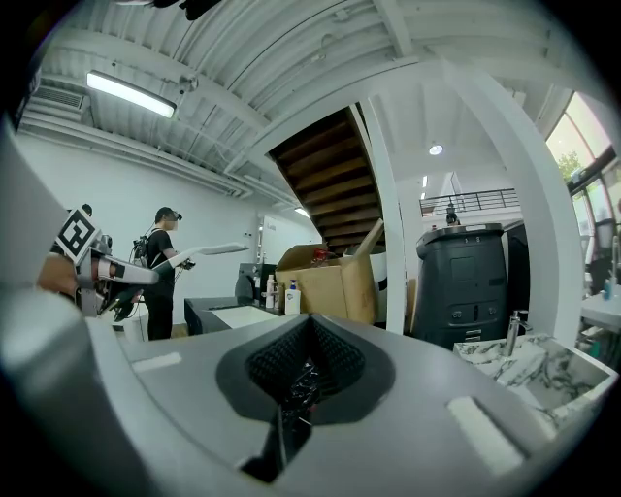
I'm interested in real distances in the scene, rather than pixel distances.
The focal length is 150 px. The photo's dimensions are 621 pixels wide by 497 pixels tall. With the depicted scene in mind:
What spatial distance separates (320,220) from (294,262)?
1789 millimetres

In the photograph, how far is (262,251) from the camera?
125.64 inches

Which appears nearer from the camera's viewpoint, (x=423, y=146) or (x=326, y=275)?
(x=326, y=275)

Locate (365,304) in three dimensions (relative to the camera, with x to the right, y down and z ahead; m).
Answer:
(0.313, 0.349, 0.792)

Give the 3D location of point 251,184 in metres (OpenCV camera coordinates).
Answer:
(-1.079, -1.073, 2.444)

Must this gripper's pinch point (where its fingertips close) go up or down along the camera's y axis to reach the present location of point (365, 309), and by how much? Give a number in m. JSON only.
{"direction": "down", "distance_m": 0.323}

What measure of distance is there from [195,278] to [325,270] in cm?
256.8

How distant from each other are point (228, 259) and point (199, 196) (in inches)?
51.63

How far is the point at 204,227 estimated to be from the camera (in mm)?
2308

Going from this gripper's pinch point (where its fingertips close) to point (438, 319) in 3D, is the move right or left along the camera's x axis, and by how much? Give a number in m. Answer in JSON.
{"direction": "right", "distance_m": 0.725}

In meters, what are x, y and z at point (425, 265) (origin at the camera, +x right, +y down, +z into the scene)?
(0.722, 0.135, 0.791)

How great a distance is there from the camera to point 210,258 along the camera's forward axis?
236.8cm

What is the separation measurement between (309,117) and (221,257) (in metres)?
2.64

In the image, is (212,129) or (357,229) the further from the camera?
(357,229)

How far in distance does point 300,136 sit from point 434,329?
239.5 centimetres

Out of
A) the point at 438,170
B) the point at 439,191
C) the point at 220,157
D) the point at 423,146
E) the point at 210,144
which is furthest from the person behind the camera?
the point at 439,191

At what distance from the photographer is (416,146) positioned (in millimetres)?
3491

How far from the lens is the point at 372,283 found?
0.98 m

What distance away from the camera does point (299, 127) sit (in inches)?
55.46

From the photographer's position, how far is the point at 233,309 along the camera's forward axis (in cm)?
82.4

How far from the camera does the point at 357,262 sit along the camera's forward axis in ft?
2.70

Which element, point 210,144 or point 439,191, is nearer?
point 210,144

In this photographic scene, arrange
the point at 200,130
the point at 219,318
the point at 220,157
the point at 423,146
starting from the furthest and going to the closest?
the point at 423,146 → the point at 220,157 → the point at 200,130 → the point at 219,318

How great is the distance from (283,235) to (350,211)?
1.96 meters

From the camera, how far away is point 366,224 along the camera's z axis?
244.3 cm

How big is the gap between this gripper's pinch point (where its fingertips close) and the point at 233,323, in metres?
0.68

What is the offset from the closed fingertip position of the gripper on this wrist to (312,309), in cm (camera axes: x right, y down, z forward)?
(1.5, 30.7, 66.9)
